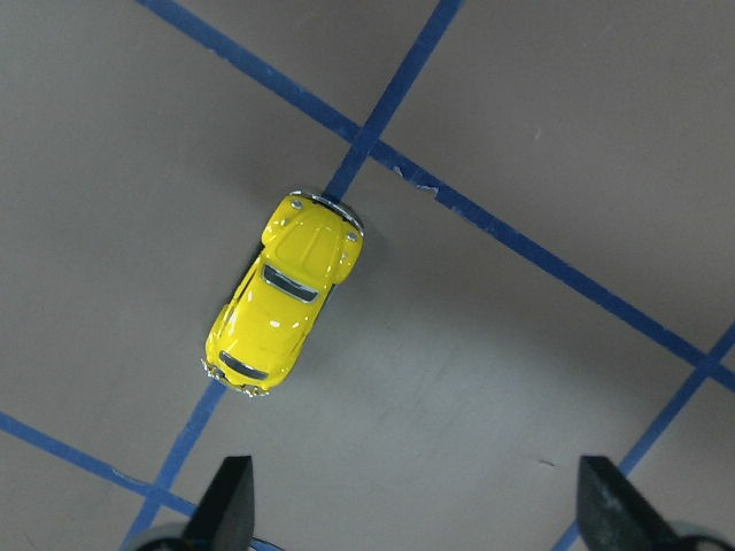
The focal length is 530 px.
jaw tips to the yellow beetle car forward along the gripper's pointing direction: 4.0 inches
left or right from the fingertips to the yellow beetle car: Left
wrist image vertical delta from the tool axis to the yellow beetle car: Up by 1.5 inches
